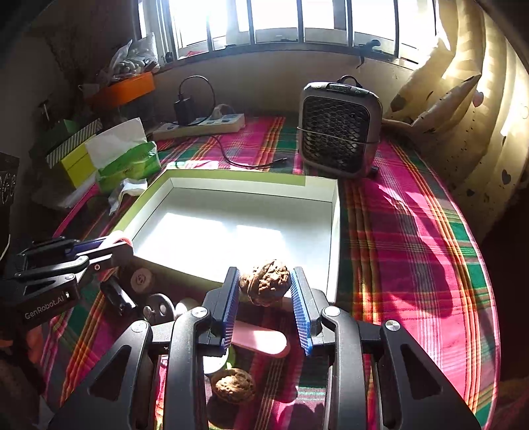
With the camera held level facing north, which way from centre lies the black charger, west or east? West
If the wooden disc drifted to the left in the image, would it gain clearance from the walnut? Yes
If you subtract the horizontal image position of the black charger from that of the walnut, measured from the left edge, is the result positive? Yes
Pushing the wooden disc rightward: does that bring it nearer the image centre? Yes
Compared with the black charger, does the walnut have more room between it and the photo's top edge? Yes
